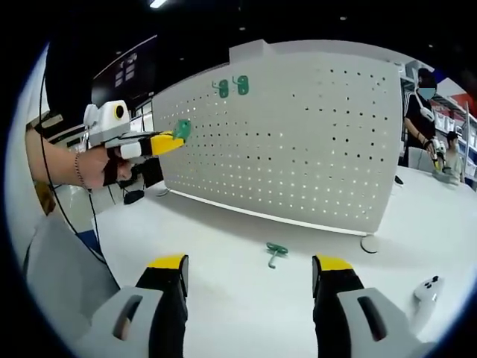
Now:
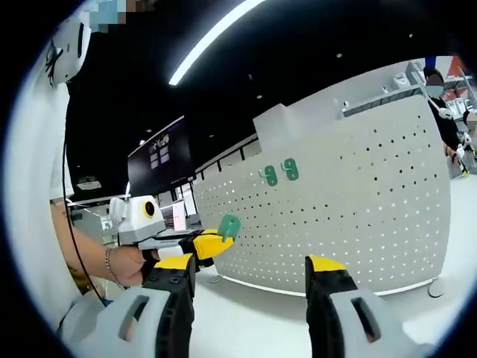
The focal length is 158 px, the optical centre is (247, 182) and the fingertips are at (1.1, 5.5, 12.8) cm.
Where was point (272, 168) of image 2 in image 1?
[226, 82]
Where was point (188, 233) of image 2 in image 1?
[147, 133]
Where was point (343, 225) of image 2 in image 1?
[293, 157]
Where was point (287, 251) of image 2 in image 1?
[231, 165]
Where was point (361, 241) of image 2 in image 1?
[308, 177]
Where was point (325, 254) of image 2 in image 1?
[273, 181]
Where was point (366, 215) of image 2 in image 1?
[316, 155]
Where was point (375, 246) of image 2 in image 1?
[321, 186]
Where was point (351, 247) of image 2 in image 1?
[298, 181]
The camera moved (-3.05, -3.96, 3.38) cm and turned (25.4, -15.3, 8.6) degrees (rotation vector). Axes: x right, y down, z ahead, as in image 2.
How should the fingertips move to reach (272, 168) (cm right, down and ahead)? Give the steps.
Match in image 1: (226, 82)
Lens distortion: too large to triangulate
Depth by eye ≈ 33.7 cm
Right of the camera ≈ 5.4 cm
Down from the camera ≈ -3.2 cm
From the fingertips = (right, down, depth) - fingertips = (5.4, -3.2, 33.7) - (1.1, 5.5, 12.8) = (4.3, -8.7, 20.9) cm
Would closing now pinch that exact spot? no
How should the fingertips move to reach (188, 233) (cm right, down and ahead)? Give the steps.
Match in image 1: (147, 133)
Lens distortion: too large to triangulate
Depth by eye ≈ 21.7 cm
Right of the camera ≈ -8.9 cm
Down from the camera ≈ 7.6 cm
From the fingertips = (right, down, depth) - fingertips = (-8.9, 7.6, 21.7) - (1.1, 5.5, 12.8) = (-10.0, 2.1, 8.9) cm
Would closing now pinch that exact spot? no
